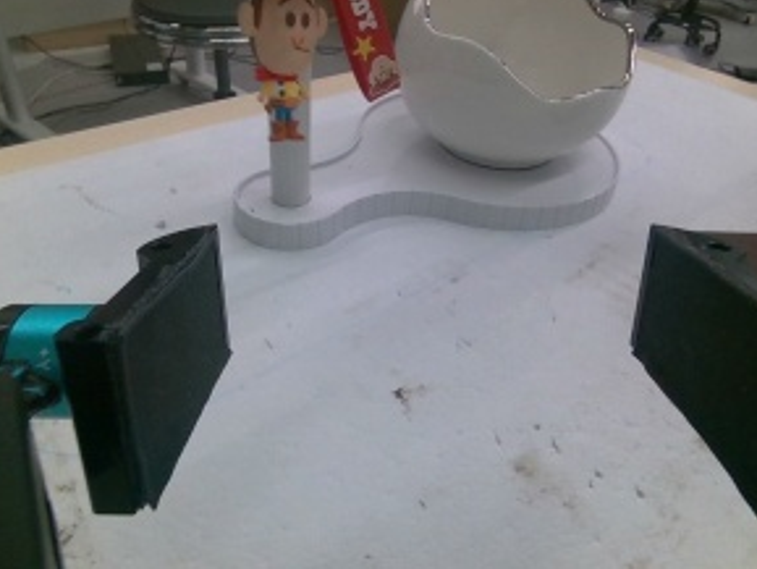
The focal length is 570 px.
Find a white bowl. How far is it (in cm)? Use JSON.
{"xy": [475, 79], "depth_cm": 28.6}
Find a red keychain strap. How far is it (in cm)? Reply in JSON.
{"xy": [362, 22], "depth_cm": 25.9}
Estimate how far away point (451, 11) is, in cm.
34.1
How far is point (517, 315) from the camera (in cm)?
25.9
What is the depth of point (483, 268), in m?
0.28
